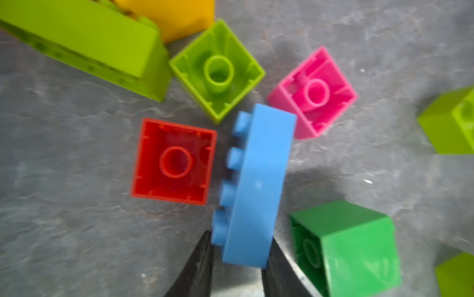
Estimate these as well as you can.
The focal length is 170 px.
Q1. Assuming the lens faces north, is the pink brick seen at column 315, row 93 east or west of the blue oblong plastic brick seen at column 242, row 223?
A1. East

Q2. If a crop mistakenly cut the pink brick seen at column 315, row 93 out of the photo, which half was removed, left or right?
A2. Right

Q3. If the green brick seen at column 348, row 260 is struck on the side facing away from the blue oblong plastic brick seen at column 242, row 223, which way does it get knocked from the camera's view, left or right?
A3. Left

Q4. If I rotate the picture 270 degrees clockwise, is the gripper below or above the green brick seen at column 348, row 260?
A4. Below

